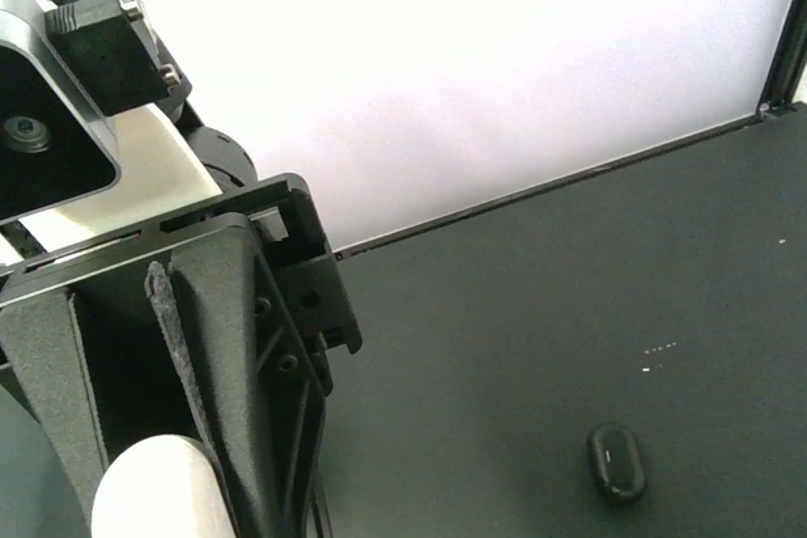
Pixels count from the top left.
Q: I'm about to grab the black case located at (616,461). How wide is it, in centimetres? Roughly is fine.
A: 4 centimetres
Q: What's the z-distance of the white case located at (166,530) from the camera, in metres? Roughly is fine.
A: 0.11 metres
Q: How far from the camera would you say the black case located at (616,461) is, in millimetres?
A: 439 millimetres
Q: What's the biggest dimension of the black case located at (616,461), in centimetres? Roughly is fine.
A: 6 centimetres
